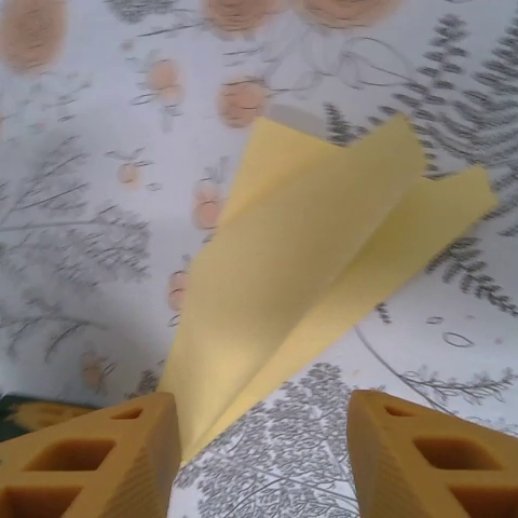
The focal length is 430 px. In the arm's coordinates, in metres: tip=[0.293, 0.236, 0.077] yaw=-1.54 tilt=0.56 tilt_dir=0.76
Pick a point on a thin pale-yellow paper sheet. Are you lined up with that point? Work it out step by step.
Thin pale-yellow paper sheet: pixel (328, 226)
Where the gripper would land: (332, 345)
Gap right in the image ≈ -0.001 m
Gap up in the image ≈ 0.042 m
Image right, in the arm's axes = (cos(yaw), sin(yaw)) = (cos(-1.54), sin(-1.54)) = (0.031, -1.000)
Image up, in the arm's axes = (-sin(yaw), cos(yaw)) = (1.000, 0.031)
Move = gap right × image right + gap up × image up = -0.001 × (0.031, -1.000) + 0.042 × (1.000, 0.031) = (0.042, 0.002) m
New position = tip + move = (0.293, 0.236) + (0.042, 0.002) = (0.335, 0.238) m
Distance to move = √(0.042² + 0.002²) = 0.042 m
Lined up (within 0.02 m)? 0.042 ≥ 0.02, so no
